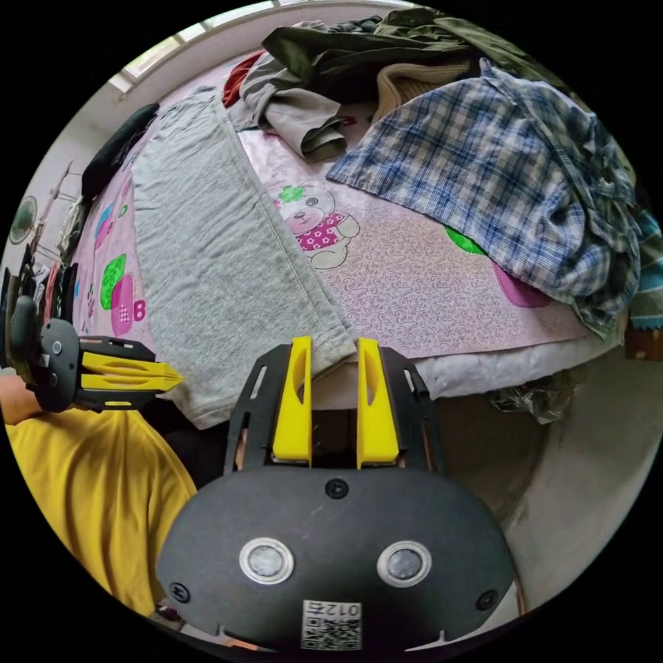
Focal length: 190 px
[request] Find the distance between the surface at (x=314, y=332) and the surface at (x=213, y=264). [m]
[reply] Around 0.173 m, point to point.
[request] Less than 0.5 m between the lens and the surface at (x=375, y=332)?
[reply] Yes.
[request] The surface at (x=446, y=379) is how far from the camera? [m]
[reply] 0.200 m from the camera.
